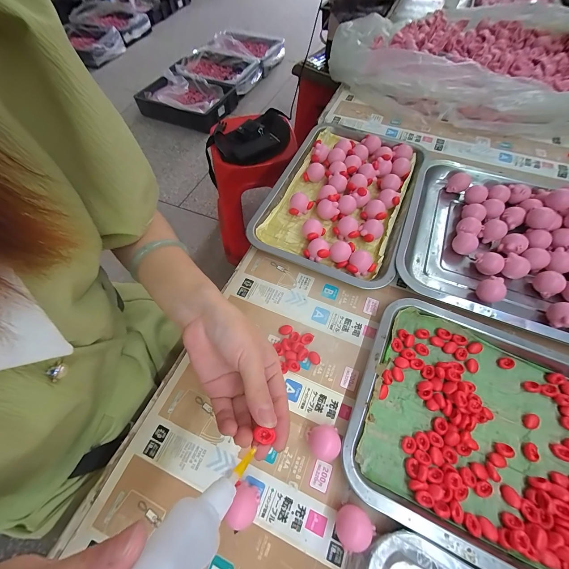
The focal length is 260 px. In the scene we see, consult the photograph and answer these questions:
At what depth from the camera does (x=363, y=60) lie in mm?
542

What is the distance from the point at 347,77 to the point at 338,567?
2.526 ft

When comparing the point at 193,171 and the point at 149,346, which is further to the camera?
the point at 193,171

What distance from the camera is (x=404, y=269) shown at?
32.8 centimetres

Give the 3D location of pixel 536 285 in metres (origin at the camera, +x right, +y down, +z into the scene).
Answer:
(0.324, 0.001, 0.335)

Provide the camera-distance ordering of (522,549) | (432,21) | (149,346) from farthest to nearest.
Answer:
(432,21)
(149,346)
(522,549)

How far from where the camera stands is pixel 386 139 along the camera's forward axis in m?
0.480

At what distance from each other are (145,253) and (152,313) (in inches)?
4.63

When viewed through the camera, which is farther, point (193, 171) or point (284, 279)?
point (193, 171)

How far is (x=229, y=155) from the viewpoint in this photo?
90.4 cm

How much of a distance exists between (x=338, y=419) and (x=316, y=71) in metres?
1.438

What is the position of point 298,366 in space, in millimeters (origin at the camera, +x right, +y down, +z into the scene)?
(15, 92, 292)

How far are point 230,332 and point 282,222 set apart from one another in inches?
9.43

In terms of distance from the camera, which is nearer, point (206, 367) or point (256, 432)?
point (256, 432)

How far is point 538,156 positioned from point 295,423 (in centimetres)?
57.8

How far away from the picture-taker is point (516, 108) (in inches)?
17.69

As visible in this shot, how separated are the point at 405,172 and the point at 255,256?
289 mm

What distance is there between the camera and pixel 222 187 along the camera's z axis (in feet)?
3.262

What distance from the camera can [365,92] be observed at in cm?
54.0

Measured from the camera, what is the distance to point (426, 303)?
12.21 inches

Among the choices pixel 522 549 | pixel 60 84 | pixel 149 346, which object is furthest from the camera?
pixel 149 346

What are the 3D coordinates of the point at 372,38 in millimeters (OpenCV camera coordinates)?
(196, -548, 579)

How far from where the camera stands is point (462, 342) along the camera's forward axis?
11.86 inches
